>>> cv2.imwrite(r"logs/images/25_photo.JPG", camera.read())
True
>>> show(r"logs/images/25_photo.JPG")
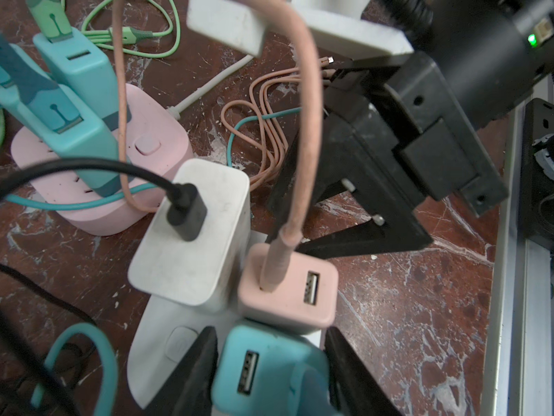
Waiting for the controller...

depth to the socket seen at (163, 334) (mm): 115
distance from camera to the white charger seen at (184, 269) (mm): 82
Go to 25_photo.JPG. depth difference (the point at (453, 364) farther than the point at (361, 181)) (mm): 75
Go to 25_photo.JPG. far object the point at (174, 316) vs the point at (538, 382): point at (538, 382)
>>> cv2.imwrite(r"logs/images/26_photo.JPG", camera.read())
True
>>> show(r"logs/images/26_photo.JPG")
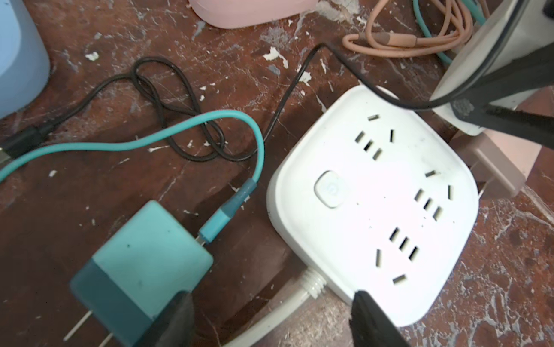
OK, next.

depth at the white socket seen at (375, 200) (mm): 149
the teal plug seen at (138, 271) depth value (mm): 125
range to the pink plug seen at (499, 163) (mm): 175
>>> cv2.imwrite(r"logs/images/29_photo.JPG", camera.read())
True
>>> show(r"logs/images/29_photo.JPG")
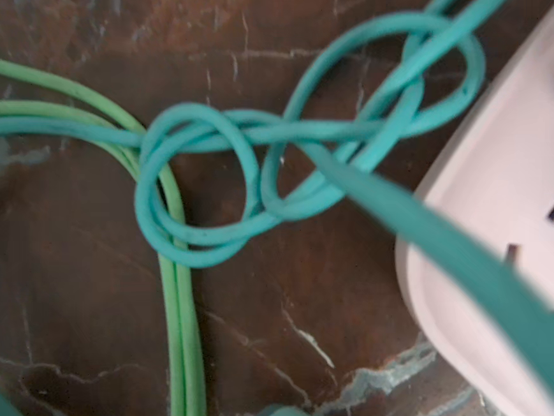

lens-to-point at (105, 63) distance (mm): 127
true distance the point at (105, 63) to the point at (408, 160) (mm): 85
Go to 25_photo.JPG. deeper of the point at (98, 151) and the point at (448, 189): point at (98, 151)
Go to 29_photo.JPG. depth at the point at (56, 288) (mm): 130
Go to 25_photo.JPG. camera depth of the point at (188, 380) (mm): 66
